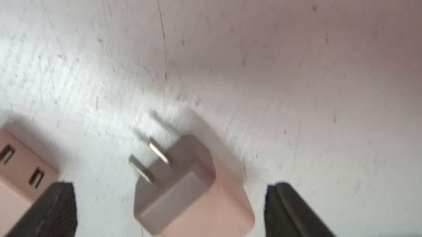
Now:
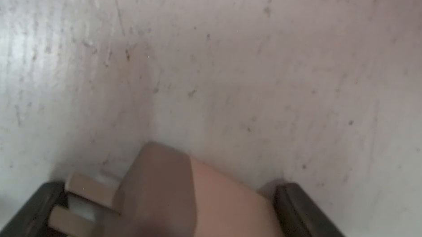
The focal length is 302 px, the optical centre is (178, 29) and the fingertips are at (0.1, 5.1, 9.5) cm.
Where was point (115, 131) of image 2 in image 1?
[153, 117]
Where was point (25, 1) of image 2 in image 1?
[116, 39]
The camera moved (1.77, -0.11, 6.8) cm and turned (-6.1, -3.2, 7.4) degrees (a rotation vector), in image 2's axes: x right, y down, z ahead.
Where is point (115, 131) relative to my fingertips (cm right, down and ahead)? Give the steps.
Same point in image 1: (153, 117)
Lens distortion: small
With the camera's turn undone = (153, 117) rotated by (6.1, 3.2, -7.4) degrees = (179, 84)
Parallax in x = 179 - 115 = 64 px
Pixels from centre = 179 - 178 = 1 px
Depth = (focal length * move right - pixels from centre * move ahead) / parallax = (302 * 1.77 - 1 * 6.8) / 64 = (534.54 - 6.8) / 64 = 527.74 / 64 = 8.2 cm
Right of the camera: about -1.7 cm
Down from the camera: about 2.6 cm
Offset = (right, down, depth) - fingertips = (-1.7, 2.6, 8.2) - (0.1, 5.1, 9.5) = (-1.8, -2.5, -1.3) cm
Would closing now pinch that exact spot? no
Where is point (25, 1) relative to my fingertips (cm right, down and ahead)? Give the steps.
Same point in image 1: (116, 39)
Lens distortion: small
With the camera's turn undone = (116, 39) rotated by (6.1, 3.2, -7.4) degrees = (133, 14)
Parallax in x = 133 - 25 = 108 px
Pixels from centre = 133 - 178 = -45 px
Depth = (focal length * move right - pixels from centre * move ahead) / parallax = (302 * 1.77 - (-45) * 6.8) / 108 = (534.54 - (-306)) / 108 = 840.54 / 108 = 7.8 cm
Right of the camera = (x - centre x) * depth / focal length = (25 - 178) * 7.8 / 302 = -4.0 cm
Down from the camera = (y - centre y) * depth / focal length = (1 - 29) * 7.8 / 302 = -0.7 cm
Offset = (right, down, depth) - fingertips = (-4.0, -0.7, 7.8) - (0.1, 5.1, 9.5) = (-4.1, -5.8, -1.7) cm
Would closing now pinch that exact spot? no
